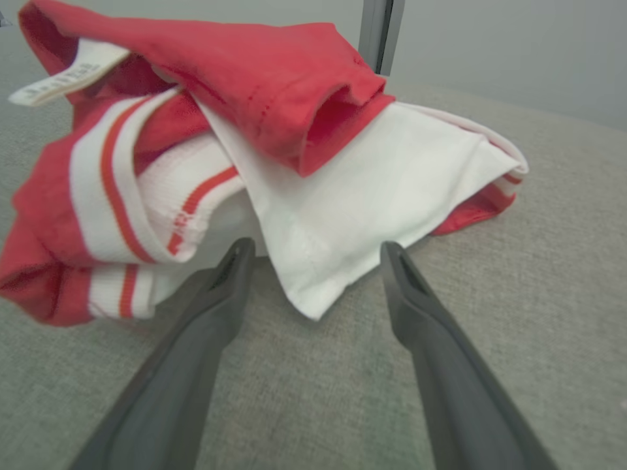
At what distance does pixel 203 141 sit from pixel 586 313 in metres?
0.156

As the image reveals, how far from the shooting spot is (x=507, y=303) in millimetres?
125

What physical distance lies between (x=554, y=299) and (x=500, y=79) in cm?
50.9

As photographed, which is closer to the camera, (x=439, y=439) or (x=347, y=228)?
(x=439, y=439)

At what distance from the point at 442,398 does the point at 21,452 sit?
0.377ft

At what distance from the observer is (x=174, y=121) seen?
8.7cm

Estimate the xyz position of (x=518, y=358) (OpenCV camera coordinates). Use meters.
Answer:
(0.072, 0.044, 0.111)

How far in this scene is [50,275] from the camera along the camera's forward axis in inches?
3.09

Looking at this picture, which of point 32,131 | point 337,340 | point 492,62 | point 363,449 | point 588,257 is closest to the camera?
point 363,449

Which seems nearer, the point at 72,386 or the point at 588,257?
the point at 72,386

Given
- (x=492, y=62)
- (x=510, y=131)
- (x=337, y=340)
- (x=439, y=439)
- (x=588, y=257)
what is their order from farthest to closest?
(x=492, y=62)
(x=510, y=131)
(x=588, y=257)
(x=337, y=340)
(x=439, y=439)

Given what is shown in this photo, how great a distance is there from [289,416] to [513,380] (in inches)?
2.98

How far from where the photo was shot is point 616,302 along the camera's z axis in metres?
0.128

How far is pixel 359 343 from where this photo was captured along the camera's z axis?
113 millimetres

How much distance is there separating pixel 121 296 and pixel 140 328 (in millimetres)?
35

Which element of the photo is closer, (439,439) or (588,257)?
(439,439)

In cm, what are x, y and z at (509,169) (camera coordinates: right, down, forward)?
(8.2, -2.8, 13.3)

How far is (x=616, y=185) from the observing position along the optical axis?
7.32 inches

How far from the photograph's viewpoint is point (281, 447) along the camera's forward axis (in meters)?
0.093

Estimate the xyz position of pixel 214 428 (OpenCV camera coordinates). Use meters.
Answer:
(-0.029, 0.057, 0.094)

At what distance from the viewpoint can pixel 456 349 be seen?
6.7 cm

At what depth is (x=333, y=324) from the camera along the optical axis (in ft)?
0.384

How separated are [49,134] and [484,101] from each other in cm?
32.2
